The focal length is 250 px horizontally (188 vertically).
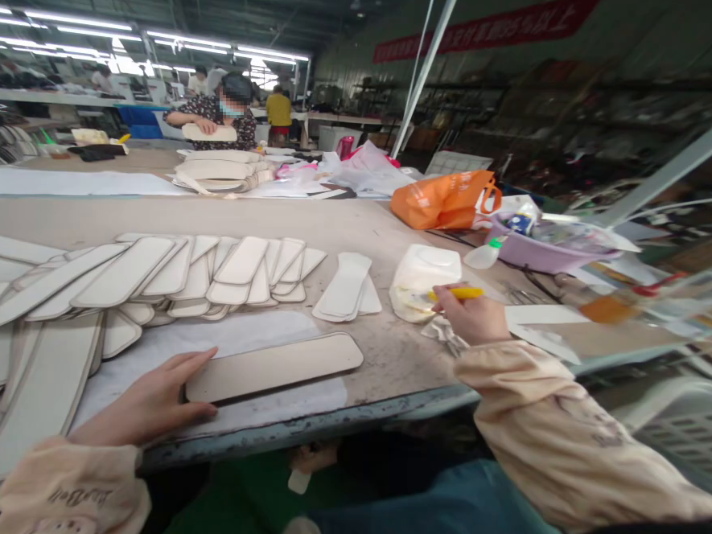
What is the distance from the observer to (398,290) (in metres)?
0.537

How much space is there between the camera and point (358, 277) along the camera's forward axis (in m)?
0.570

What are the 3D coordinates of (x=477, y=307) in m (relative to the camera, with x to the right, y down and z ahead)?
(0.154, 0.071, 0.366)

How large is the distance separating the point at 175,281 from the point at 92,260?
168 mm

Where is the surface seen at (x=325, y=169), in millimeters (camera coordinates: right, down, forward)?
(-182, -756, 1450)

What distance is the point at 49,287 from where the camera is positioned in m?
0.294

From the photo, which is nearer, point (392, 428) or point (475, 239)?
point (392, 428)

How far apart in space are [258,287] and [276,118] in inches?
214.48

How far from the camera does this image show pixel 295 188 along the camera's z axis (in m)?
1.067

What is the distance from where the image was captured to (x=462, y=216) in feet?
2.991

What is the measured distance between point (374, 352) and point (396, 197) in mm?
812

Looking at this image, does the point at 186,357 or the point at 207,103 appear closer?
the point at 186,357

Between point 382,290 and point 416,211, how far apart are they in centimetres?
46.0

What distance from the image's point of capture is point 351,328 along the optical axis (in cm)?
46.9

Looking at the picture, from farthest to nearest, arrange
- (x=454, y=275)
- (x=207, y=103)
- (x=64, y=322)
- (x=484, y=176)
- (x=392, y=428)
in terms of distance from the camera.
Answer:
(x=207, y=103) > (x=484, y=176) > (x=392, y=428) > (x=454, y=275) > (x=64, y=322)

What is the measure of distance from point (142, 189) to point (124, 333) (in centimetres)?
80.8

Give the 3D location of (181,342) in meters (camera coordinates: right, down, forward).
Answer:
(-0.278, 0.161, 0.349)

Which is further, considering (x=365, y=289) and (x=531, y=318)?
(x=531, y=318)

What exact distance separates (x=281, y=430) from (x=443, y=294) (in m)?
0.321

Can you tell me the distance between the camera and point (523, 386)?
0.292 meters

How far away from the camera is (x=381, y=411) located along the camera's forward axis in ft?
1.162

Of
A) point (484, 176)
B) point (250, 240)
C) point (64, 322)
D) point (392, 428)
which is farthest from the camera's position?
point (484, 176)

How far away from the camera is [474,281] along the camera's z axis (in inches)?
28.07
